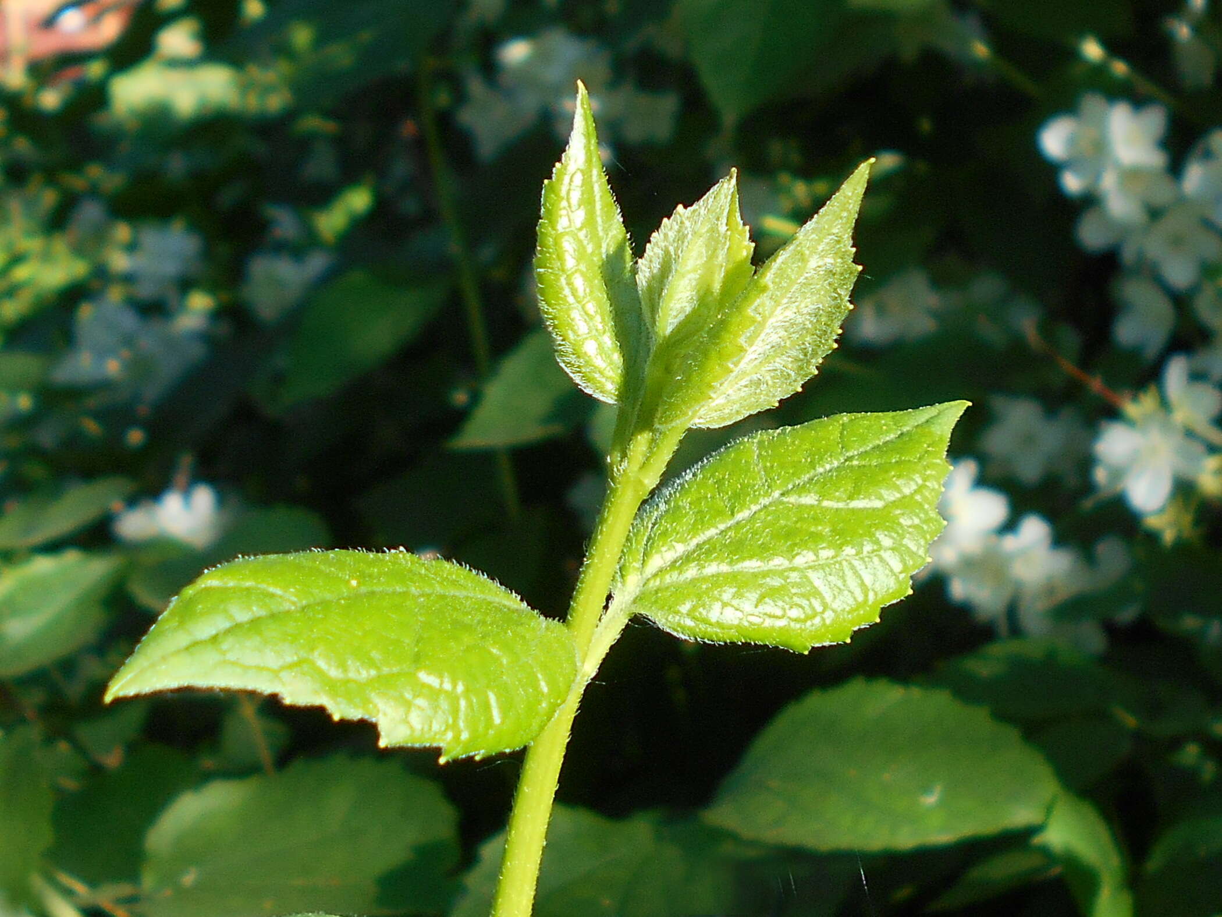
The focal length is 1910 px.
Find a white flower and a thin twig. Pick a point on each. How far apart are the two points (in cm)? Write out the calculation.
White flower: pixel (1033, 439), depth ≈ 48.3 cm
Thin twig: pixel (463, 268), depth ≈ 52.1 cm
Difference in the image plane ≈ 15.4 cm
Depth difference = 52.1 − 48.3 = 3.8 cm
Distance = √(difference in the image plane² + depth difference²) = √(15.4² + 3.8²) = 15.9 cm
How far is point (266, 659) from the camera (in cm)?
23.5
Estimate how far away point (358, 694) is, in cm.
23.6
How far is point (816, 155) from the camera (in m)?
0.514
